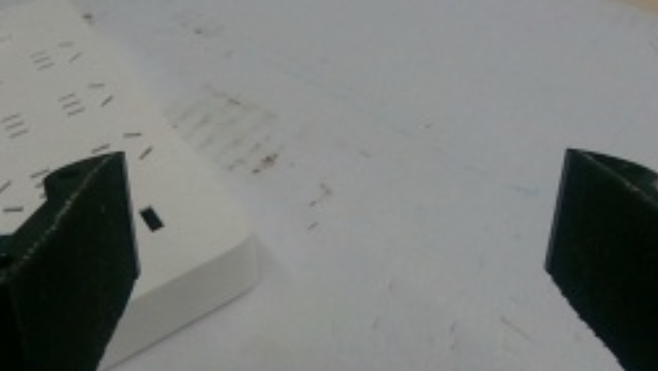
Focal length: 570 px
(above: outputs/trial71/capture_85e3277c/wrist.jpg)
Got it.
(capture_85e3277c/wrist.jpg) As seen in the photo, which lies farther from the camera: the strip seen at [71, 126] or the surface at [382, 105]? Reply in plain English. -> The surface at [382, 105] is further away.
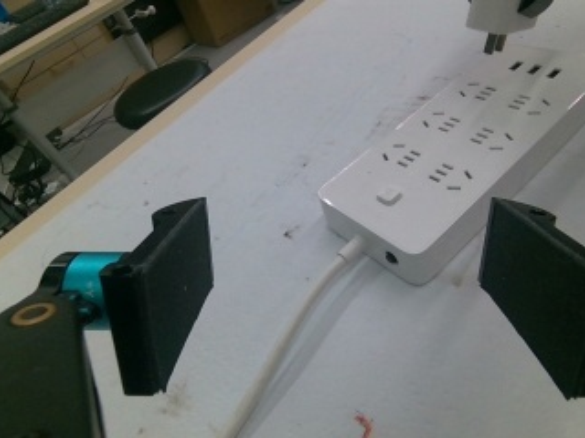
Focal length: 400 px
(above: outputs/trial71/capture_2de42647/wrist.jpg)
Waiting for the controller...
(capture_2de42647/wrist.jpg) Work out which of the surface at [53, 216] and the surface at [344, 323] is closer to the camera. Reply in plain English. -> It's the surface at [344, 323].
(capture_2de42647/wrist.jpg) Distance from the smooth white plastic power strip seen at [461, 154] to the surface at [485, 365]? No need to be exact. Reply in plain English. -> They're about 128 millimeters apart.
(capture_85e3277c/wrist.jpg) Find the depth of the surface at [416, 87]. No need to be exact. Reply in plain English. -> It's roughly 314 millimeters from the lens.
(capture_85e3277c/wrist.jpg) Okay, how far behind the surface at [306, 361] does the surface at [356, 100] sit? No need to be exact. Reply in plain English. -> 106 millimeters more distance.
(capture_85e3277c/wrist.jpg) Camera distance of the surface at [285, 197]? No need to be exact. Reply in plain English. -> About 254 millimeters.
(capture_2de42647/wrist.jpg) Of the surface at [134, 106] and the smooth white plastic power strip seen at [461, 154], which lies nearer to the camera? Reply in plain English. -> The smooth white plastic power strip seen at [461, 154] sits closer.
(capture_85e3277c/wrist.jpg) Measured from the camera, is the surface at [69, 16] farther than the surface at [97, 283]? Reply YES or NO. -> YES
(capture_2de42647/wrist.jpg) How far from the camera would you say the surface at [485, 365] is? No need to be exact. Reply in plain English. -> About 187 millimeters.
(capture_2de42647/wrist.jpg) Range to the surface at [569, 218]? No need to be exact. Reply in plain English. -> 226 millimeters.
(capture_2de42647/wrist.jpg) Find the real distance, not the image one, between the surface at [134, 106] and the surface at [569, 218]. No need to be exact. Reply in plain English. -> It's about 1139 millimeters.
